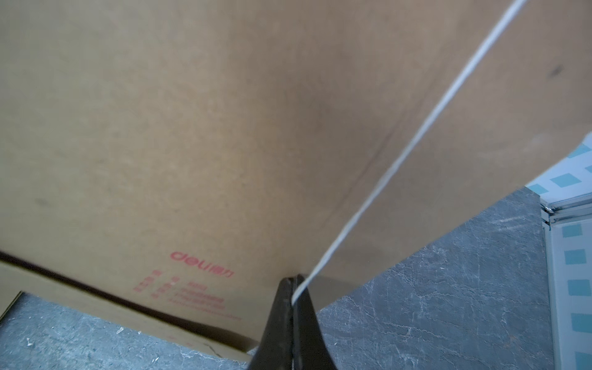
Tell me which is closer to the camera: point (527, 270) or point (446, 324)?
point (446, 324)

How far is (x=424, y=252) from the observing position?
0.336m

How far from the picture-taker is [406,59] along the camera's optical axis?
0.045 m

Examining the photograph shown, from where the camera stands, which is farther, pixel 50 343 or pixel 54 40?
pixel 50 343

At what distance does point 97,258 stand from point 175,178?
0.067 metres

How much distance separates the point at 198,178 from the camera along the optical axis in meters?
0.062

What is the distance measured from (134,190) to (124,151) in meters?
0.014

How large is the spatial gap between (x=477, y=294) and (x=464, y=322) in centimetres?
5.3

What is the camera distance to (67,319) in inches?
8.39

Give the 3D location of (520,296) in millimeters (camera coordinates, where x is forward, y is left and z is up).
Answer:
(344, -381, -182)

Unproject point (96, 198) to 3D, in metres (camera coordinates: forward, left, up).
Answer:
(0.064, 0.061, -0.006)

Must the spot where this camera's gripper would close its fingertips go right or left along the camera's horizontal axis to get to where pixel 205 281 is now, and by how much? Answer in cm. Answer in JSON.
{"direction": "left", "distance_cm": 4.2}

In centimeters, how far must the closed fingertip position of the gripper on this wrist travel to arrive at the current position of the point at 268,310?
3.0

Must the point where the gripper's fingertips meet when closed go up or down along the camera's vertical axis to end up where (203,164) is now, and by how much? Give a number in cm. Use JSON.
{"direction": "up", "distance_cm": 5.5}

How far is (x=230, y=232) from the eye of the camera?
3.10 inches

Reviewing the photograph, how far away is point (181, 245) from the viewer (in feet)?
0.274

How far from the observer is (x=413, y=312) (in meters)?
0.295

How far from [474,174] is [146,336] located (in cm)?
30.7

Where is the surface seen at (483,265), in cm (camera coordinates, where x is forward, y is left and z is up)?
(35.1, -32.6, -13.8)

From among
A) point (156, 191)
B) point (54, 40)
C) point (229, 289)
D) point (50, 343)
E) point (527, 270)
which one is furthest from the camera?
point (527, 270)

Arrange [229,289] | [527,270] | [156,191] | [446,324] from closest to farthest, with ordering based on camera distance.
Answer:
[156,191]
[229,289]
[446,324]
[527,270]

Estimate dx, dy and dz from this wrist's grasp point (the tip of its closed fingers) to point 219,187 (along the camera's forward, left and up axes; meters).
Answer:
(-0.030, 0.023, 0.048)

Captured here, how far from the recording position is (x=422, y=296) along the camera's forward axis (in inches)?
12.06

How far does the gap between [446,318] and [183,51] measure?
0.418 meters

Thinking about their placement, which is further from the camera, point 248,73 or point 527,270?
point 527,270

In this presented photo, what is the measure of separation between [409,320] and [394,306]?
0.026m

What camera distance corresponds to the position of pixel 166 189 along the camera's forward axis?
0.208 feet
